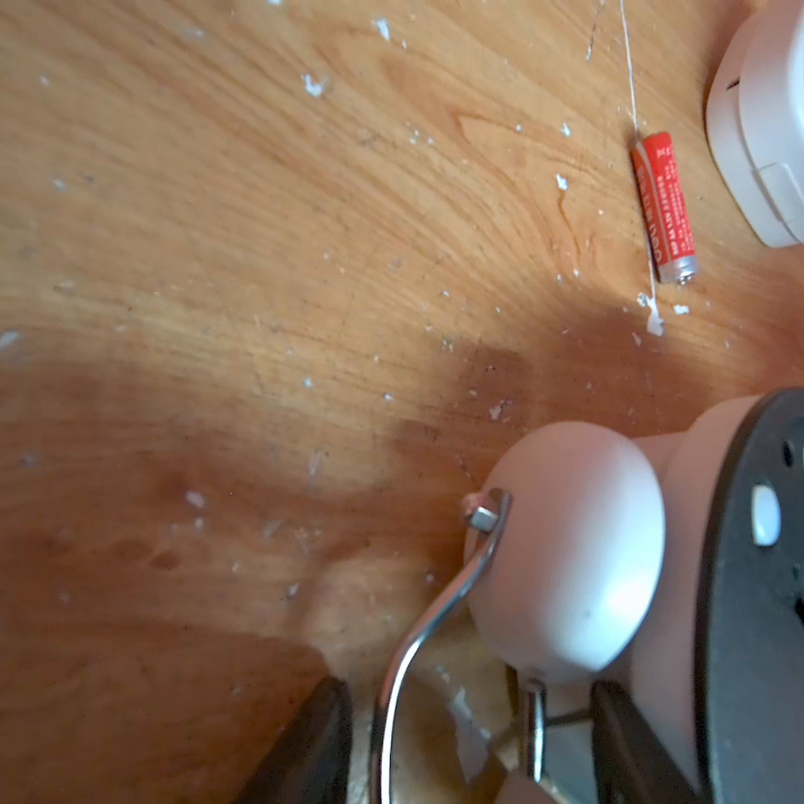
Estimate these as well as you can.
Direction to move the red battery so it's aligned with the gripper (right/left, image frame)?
Left
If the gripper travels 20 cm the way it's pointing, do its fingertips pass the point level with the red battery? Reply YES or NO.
YES
